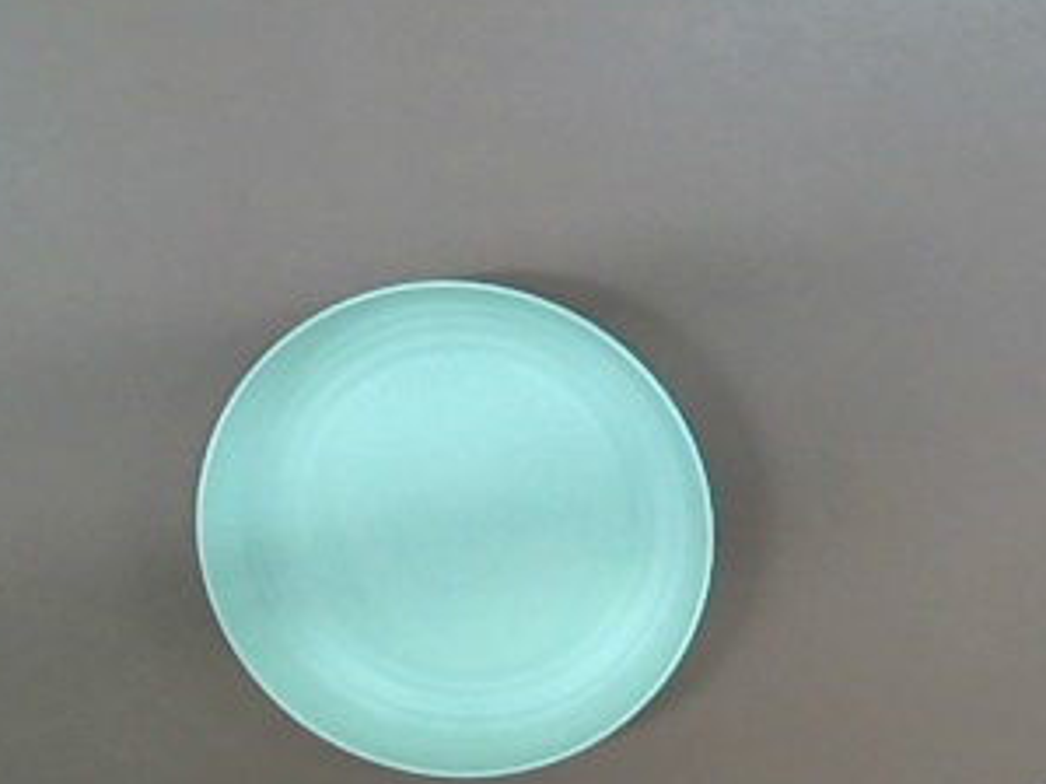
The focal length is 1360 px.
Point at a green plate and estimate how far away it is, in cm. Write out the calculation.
Pixel: (449, 491)
Edge pixels: (274, 348), (635, 709)
Size in the image = sqrt((635 - 274)**2 + (709 - 348)**2) = 511 px
Real size ~ 22.2 cm
Depth = focal length * real size / size in the image = 1360 * 22.2 / 511 = 59.1 cm
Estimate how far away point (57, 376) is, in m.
0.603
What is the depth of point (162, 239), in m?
0.592
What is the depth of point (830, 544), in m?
0.613
